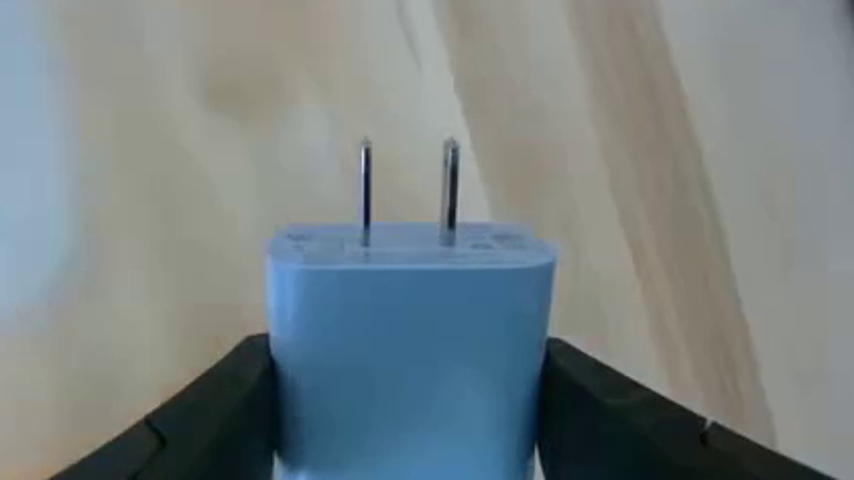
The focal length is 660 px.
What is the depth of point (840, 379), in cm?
23.1
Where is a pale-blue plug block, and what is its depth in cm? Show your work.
Location: (405, 316)
Edge pixels: (279, 379), (539, 379)
Size in pixels = 539 - 279 = 260 px
Physical size ≈ 3.7 cm
Distance = focal length · physical size / size in pixels = 660 · 3.7 / 260 = 9.4 cm
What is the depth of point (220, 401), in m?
0.079
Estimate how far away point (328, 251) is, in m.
0.099
